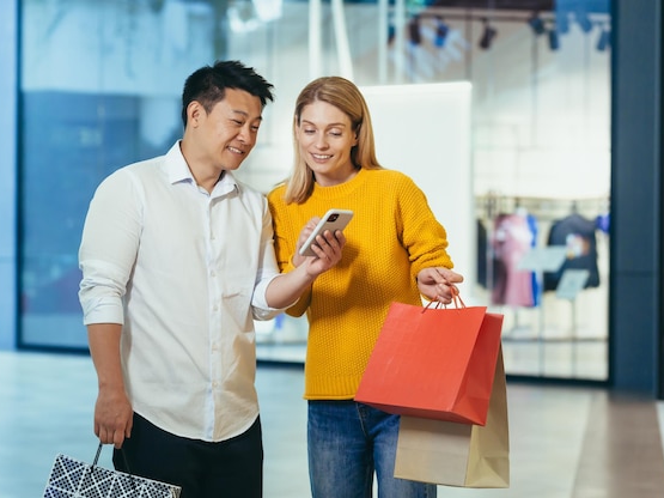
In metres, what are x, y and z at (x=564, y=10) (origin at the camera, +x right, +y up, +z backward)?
(2.35, 2.42, -10.89)

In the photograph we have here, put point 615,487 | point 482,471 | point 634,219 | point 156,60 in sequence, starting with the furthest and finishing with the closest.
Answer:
point 156,60 > point 634,219 > point 615,487 > point 482,471

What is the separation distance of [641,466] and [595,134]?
4933 millimetres

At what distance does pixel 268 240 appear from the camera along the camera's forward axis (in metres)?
2.59

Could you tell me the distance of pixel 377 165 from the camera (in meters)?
2.75

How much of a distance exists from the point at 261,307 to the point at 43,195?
11161mm

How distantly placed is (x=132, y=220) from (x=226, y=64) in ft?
1.43

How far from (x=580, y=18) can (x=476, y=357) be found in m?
9.10

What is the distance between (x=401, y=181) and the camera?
268cm

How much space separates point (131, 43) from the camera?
500 inches

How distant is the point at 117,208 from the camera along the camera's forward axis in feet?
7.79

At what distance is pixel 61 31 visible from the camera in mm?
12999

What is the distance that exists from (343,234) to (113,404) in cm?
70

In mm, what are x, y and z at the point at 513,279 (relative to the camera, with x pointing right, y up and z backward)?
(1860, -312, -10986)

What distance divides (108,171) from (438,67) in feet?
13.8

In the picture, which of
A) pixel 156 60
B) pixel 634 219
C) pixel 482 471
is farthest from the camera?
pixel 156 60

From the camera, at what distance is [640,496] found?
18.7ft

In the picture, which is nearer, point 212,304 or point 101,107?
point 212,304

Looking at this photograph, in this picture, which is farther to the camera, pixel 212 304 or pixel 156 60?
pixel 156 60

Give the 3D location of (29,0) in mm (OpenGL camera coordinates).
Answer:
(-3698, 3033, -13049)

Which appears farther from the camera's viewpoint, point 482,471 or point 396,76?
point 396,76

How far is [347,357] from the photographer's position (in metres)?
2.64

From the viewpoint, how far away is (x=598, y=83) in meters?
10.7
